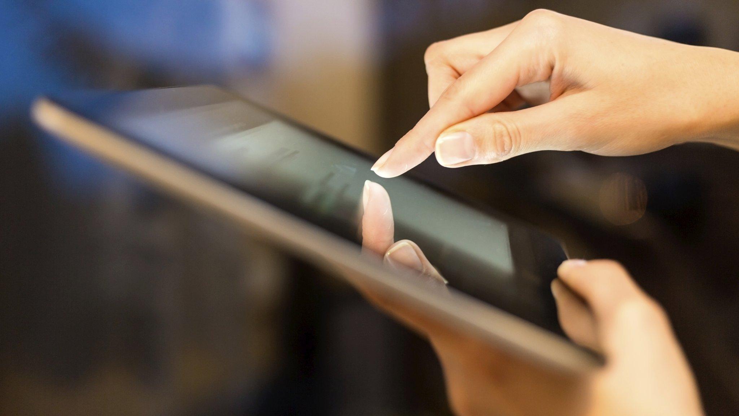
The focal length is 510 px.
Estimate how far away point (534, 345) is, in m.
0.16
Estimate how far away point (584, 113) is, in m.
0.24
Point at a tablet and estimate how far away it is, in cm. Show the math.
Pixel: (325, 206)
Edges: (41, 99), (600, 361)
Size in the image = √((600 - 41)² + (361 - 99)²) = 617 px
True size ≈ 22.5 cm
Distance = focal length × true size / size in the image = 510 × 22.5 / 617 = 18.6 cm
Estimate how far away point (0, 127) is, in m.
0.28
